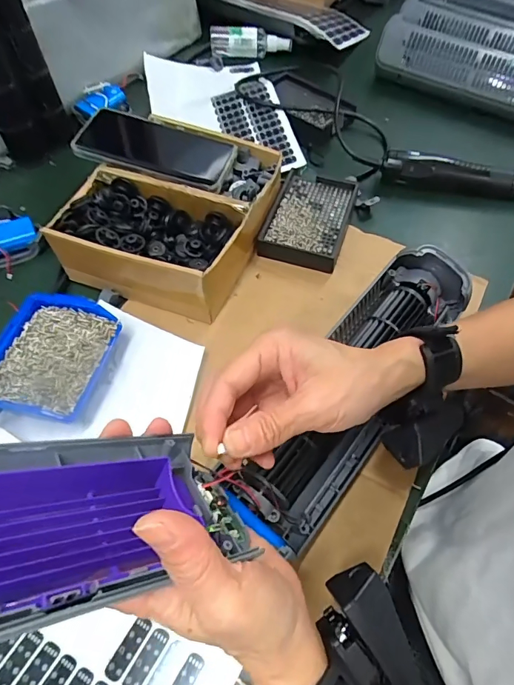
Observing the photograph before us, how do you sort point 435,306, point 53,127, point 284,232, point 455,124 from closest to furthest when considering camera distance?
point 435,306
point 284,232
point 53,127
point 455,124

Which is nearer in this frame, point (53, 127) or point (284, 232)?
point (284, 232)

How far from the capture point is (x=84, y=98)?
2.027 feet

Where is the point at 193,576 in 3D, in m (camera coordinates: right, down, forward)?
(-0.023, 0.091, 0.163)

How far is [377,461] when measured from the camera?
1.162ft

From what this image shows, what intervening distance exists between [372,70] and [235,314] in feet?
1.73

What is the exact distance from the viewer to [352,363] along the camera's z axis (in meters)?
0.24

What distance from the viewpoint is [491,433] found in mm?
606

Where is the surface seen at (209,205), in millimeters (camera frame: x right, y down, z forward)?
(-44, -137, 447)

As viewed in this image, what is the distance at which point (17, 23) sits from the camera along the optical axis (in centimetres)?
50.1

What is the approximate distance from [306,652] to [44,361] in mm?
302

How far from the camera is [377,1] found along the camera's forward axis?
0.90 m

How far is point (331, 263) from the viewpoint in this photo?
464 mm

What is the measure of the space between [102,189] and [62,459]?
0.34 m

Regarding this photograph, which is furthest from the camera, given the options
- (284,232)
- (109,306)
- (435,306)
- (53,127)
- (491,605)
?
(53,127)

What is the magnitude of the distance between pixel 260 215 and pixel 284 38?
0.47 m

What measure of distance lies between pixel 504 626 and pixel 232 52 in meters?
0.85

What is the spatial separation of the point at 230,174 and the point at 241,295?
0.430 feet

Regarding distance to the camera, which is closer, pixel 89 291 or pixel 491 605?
pixel 491 605

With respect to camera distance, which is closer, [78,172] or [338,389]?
[338,389]

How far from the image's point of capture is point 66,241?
0.42 m

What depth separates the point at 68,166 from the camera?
596mm

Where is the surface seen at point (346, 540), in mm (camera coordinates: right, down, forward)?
(73, 158, 327)
